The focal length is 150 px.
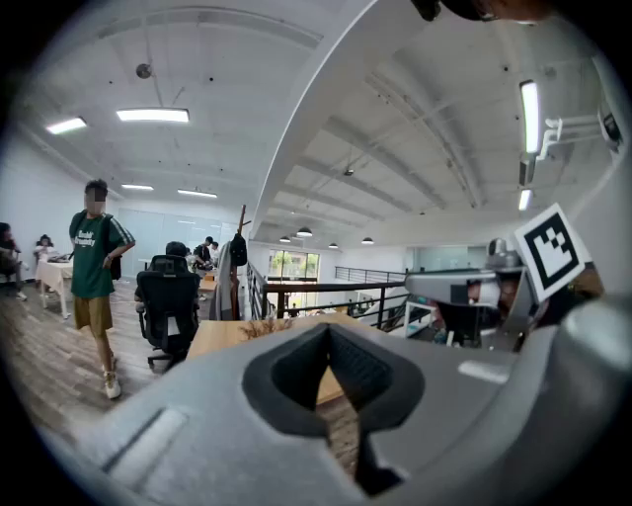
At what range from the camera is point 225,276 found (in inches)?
46.50

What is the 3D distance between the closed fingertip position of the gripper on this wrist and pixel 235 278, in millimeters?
1402

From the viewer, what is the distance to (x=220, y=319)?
1094 millimetres

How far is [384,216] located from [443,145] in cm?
462.8

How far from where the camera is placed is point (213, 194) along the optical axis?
11.596ft

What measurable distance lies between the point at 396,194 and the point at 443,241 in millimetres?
2598

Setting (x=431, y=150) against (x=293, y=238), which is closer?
(x=431, y=150)

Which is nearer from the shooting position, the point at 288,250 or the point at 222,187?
the point at 222,187

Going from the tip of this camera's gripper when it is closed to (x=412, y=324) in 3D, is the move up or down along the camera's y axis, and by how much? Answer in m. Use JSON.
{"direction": "down", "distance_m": 1.327}

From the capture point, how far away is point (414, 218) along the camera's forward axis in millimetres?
5525

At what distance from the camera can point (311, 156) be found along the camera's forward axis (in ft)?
10.360

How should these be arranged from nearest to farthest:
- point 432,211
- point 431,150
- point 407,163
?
point 431,150 < point 407,163 < point 432,211

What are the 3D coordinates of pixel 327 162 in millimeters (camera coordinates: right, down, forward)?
(168, -2192, 3368)

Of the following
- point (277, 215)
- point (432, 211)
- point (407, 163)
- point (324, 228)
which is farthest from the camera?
point (324, 228)

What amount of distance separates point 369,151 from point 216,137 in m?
3.181

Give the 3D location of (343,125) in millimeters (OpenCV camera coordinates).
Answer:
(393, -2202, 2129)

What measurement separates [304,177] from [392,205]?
325.4cm

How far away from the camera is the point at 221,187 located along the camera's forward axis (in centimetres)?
423.5

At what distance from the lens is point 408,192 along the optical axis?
13.976 feet

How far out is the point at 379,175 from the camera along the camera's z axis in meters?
3.640

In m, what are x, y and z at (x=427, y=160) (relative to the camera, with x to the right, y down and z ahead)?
(2.337, -1.990, 2.562)

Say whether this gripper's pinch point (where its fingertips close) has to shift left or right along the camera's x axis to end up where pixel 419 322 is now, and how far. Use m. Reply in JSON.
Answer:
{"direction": "right", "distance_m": 1.938}

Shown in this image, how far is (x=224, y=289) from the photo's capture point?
116.2 centimetres

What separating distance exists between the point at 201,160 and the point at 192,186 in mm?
1477

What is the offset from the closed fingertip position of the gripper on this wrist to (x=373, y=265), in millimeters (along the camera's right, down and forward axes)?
(2364, 584, 6308)

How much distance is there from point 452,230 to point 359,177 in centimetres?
405.4
